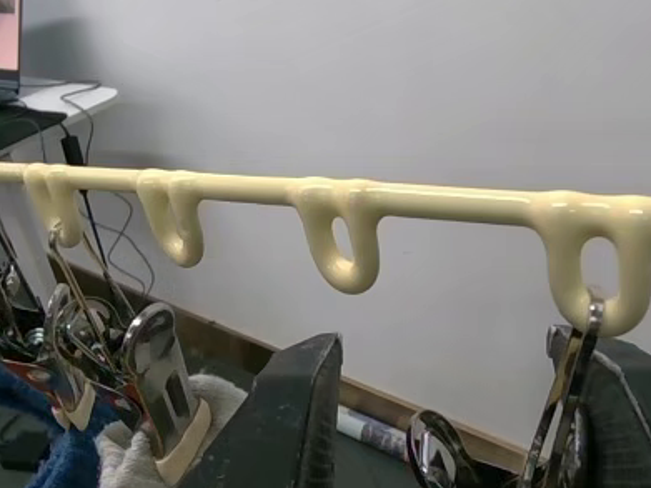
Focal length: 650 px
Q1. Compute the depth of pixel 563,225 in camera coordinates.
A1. About 9.2 centimeters

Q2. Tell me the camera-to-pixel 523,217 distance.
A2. About 9.5 centimeters

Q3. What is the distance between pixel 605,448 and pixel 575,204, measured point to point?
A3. About 3.2 centimeters

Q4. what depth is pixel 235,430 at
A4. About 7.4 centimeters

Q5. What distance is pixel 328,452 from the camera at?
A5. About 8.2 centimeters

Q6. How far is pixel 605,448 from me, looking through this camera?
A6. About 7.7 centimeters

